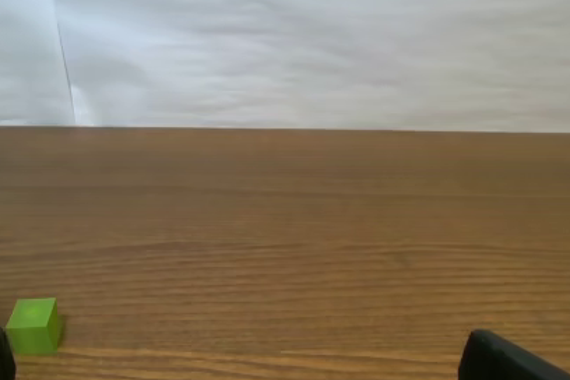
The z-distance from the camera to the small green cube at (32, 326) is 29.4 centimeters.
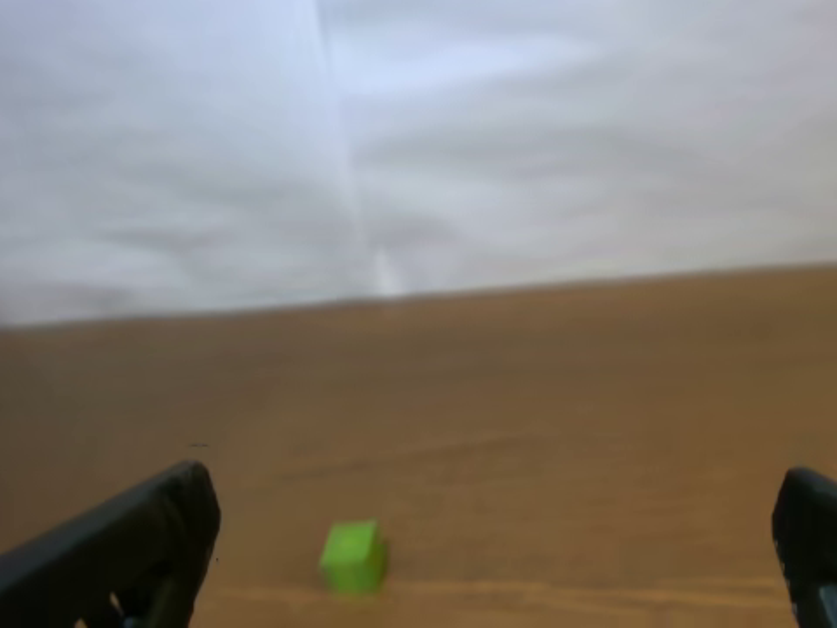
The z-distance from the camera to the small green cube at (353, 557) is 32.0 centimeters.
